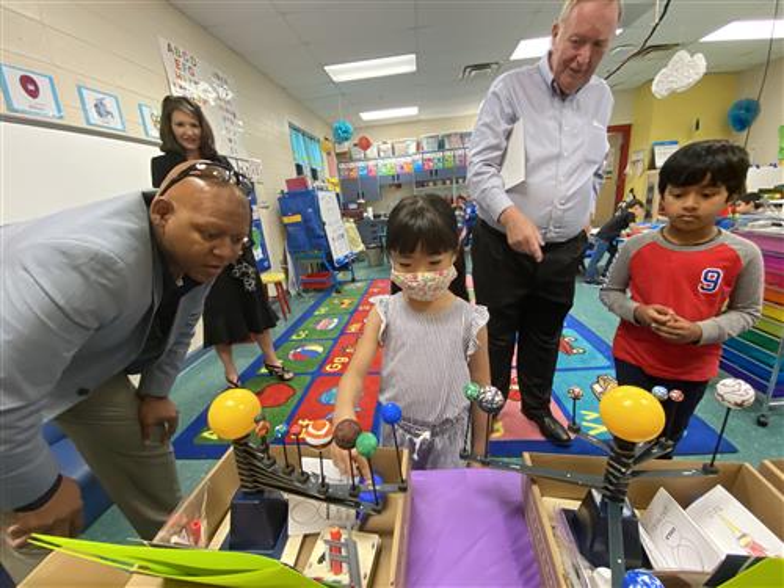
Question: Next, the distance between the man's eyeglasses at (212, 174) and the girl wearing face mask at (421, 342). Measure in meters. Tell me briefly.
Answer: 0.508 m or so.

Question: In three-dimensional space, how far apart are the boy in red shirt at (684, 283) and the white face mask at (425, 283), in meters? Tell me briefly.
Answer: Estimated: 0.589 m.

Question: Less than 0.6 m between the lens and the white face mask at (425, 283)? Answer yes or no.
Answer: No

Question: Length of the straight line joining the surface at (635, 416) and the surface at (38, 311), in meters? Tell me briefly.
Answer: About 0.795 m apart.

